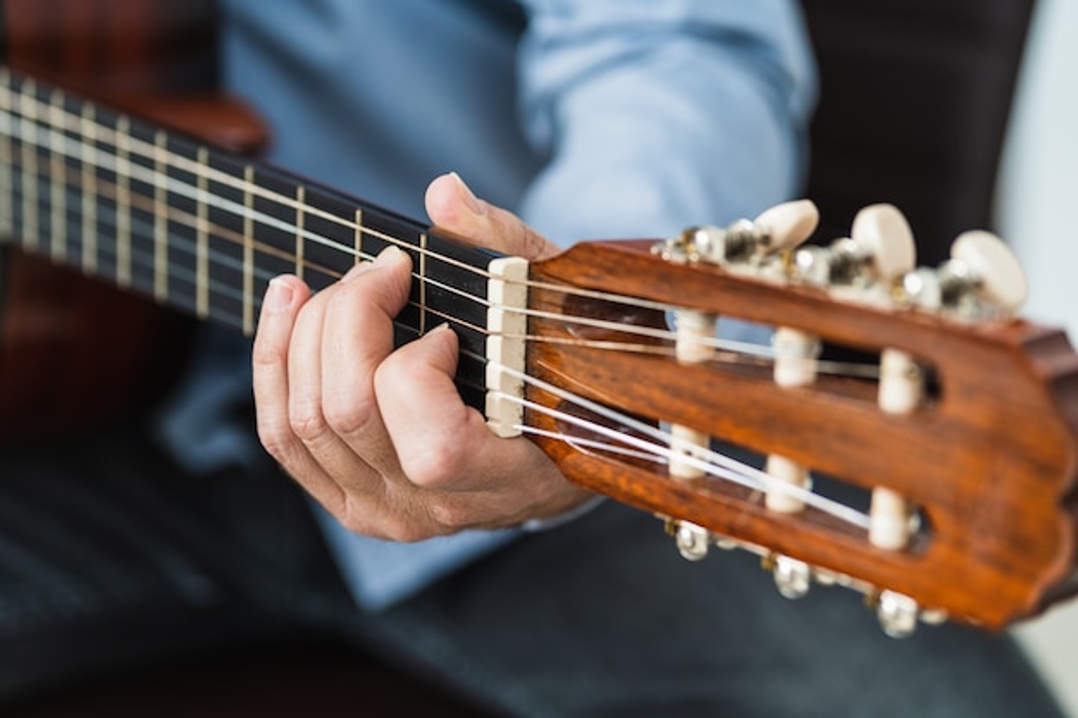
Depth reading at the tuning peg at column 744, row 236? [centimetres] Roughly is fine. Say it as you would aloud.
fifty-five centimetres

